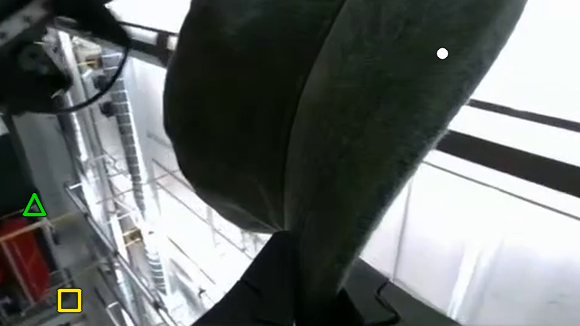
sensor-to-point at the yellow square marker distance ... 5.17 metres
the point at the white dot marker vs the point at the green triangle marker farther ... The point at the green triangle marker
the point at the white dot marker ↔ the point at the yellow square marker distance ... 6.31 metres
